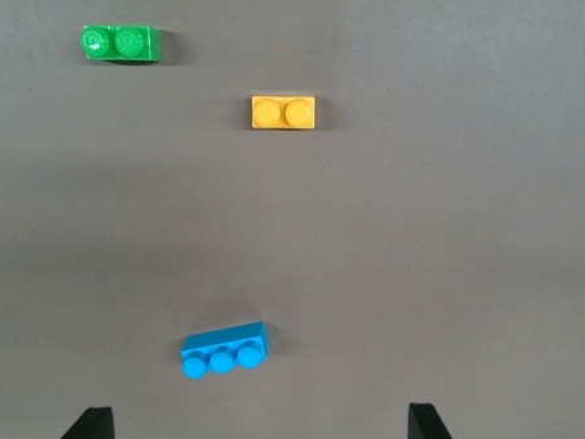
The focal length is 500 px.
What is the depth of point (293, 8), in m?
0.503
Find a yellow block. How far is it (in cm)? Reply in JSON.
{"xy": [272, 112], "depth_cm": 48.3}
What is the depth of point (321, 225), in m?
0.567
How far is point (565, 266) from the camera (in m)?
0.581
